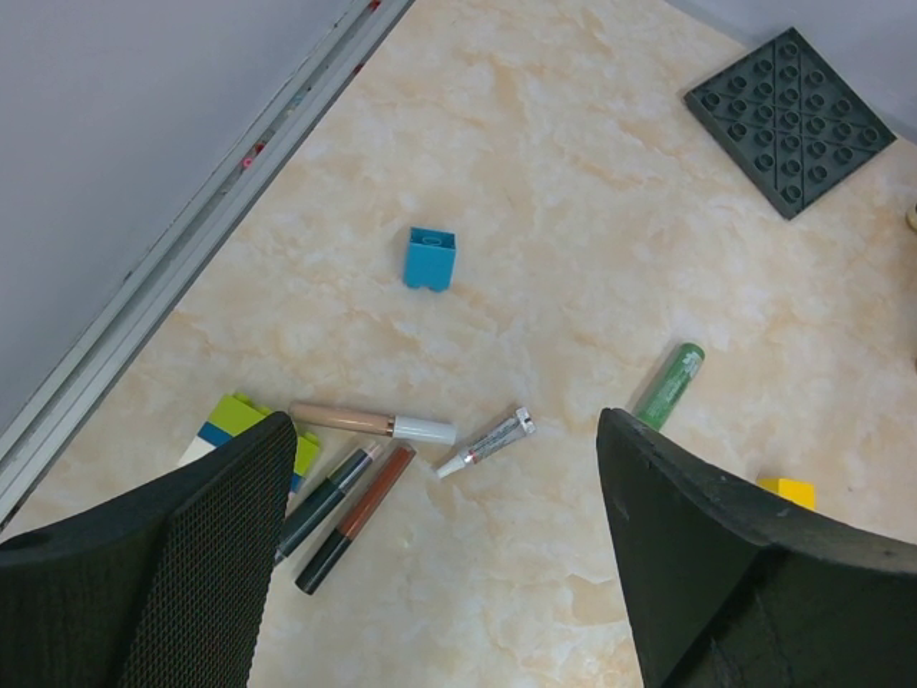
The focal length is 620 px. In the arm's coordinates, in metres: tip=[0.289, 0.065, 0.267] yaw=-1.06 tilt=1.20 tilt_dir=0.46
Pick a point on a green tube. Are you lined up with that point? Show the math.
Green tube: pixel (661, 397)
Spot straight below the gripper: (388, 502)
Gap right in the picture ~ 0.178 m
Gap up in the picture ~ 0.070 m
Picture right, in the arm's axes = (cos(yaw), sin(yaw)) = (cos(-1.06), sin(-1.06)) = (0.489, -0.872)
Picture up, in the arm's axes = (-sin(yaw), cos(yaw)) = (0.872, 0.489)
Move = gap right * picture right + gap up * picture up = 0.178 * (0.489, -0.872) + 0.070 * (0.872, 0.489) = (0.148, -0.121) m
Target = tip + move = (0.289, 0.065) + (0.148, -0.121) = (0.437, -0.056) m
Distance to move = sqrt(0.148**2 + (-0.121)**2) = 0.191 m
Lined up (within 0.02 m)? 0.191 >= 0.02, so no
